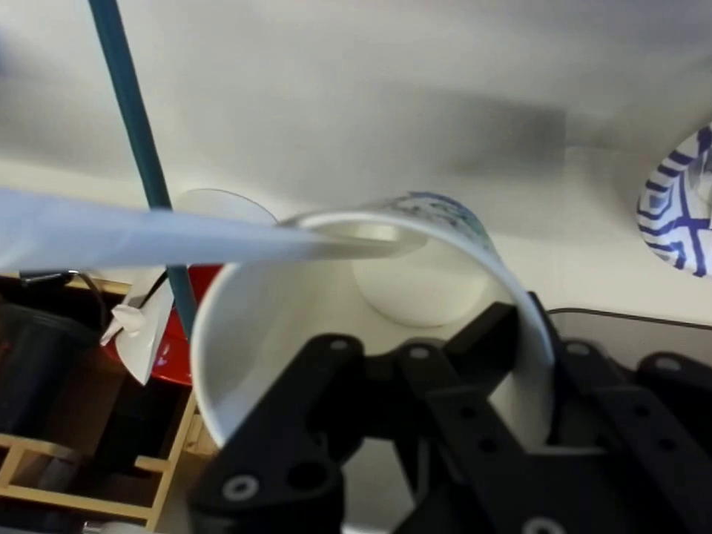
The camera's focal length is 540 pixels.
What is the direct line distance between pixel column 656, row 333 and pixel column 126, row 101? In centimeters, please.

Roughly 37.1 cm.

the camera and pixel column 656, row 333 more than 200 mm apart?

yes

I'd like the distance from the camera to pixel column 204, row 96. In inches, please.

I'd estimate 11.4 in.

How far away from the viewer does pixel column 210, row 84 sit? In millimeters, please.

I'd say 281 mm.

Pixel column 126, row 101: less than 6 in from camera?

no

